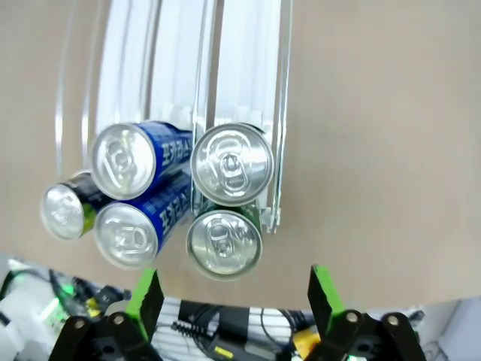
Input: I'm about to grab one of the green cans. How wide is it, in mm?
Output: 47
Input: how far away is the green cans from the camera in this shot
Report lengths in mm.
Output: 176
